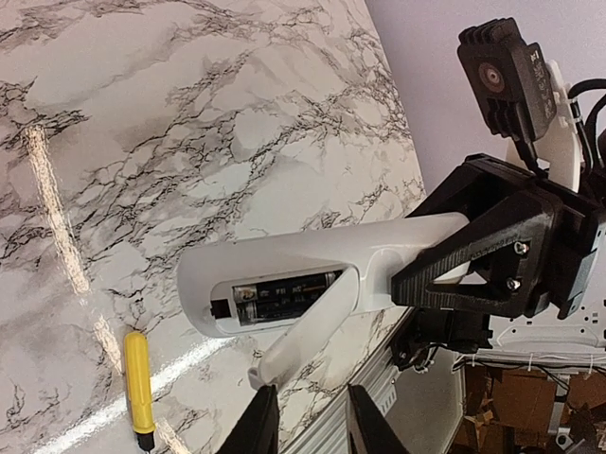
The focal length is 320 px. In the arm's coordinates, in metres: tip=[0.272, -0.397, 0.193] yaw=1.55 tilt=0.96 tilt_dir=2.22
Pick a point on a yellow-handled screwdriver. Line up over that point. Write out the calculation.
Yellow-handled screwdriver: at (138, 378)
Going straight down, the gripper lands at: (136, 324)
Error right in the image: about -0.006 m
Error up in the image: about -0.040 m
Image right, in the arm's axes = (cos(yaw), sin(yaw)) = (cos(1.55), sin(1.55)) = (0.021, 1.000)
Image up, in the arm's axes = (-sin(yaw), cos(yaw)) = (-1.000, 0.021)
Move = error right * image right + error up * image up = -0.006 * (0.021, 1.000) + (-0.040) * (-1.000, 0.021) = (0.040, -0.007) m
Goal = tip + move = (0.272, -0.397) + (0.040, -0.007) = (0.312, -0.404) m
Distance to move = sqrt(0.040^2 + (-0.007)^2) = 0.041 m
Already lined up (within 0.02 m)? 0.041 >= 0.02, so no
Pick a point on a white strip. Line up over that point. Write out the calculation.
White strip: at (305, 339)
Going straight down, the gripper lands at: (136, 324)
Error right in the image: about 0.004 m
Error up in the image: about 0.019 m, ignoring height (the point only appears below the landing spot because of the viewpoint)
Image right, in the arm's axes = (cos(yaw), sin(yaw)) = (cos(1.55), sin(1.55)) = (0.021, 1.000)
Image up, in the arm's axes = (-sin(yaw), cos(yaw)) = (-1.000, 0.021)
Move = error right * image right + error up * image up = 0.004 * (0.021, 1.000) + 0.019 * (-1.000, 0.021) = (-0.019, 0.004) m
Goal = tip + move = (0.272, -0.397) + (-0.019, 0.004) = (0.253, -0.393) m
Distance to move = sqrt((-0.019)^2 + 0.004^2) = 0.019 m
Already lined up (within 0.02 m)? 0.019 < 0.02, so yes
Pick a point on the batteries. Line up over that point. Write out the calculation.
Batteries: at (284, 296)
Going straight down, the gripper lands at: (136, 324)
Error right in the image: about 0.014 m
Error up in the image: about 0.031 m
Image right, in the arm's axes = (cos(yaw), sin(yaw)) = (cos(1.55), sin(1.55)) = (0.021, 1.000)
Image up, in the arm's axes = (-sin(yaw), cos(yaw)) = (-1.000, 0.021)
Move = error right * image right + error up * image up = 0.014 * (0.021, 1.000) + 0.031 * (-1.000, 0.021) = (-0.031, 0.015) m
Goal = tip + move = (0.272, -0.397) + (-0.031, 0.015) = (0.241, -0.382) m
Distance to move = sqrt((-0.031)^2 + 0.015^2) = 0.034 m
Already lined up (within 0.02 m)? 0.034 >= 0.02, so no
